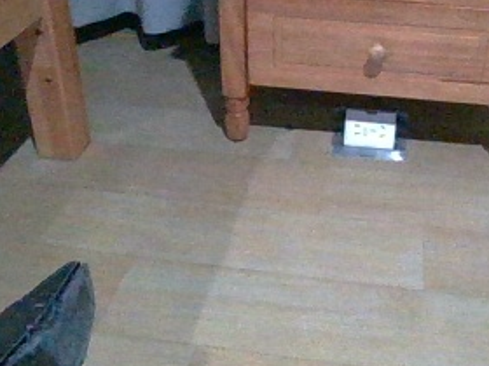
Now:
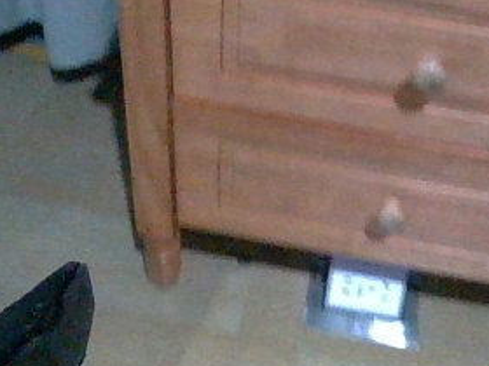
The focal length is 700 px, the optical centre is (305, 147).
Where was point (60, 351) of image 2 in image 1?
on the gripper
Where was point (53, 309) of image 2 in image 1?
on the gripper
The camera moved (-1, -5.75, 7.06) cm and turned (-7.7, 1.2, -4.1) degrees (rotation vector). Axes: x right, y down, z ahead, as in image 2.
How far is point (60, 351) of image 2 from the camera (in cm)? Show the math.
In image 1: it moves with the camera, so can't triangulate
Estimated depth ≈ 8.9 cm
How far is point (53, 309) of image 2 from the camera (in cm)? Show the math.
In image 1: it moves with the camera, so can't triangulate
Estimated depth ≈ 8.8 cm
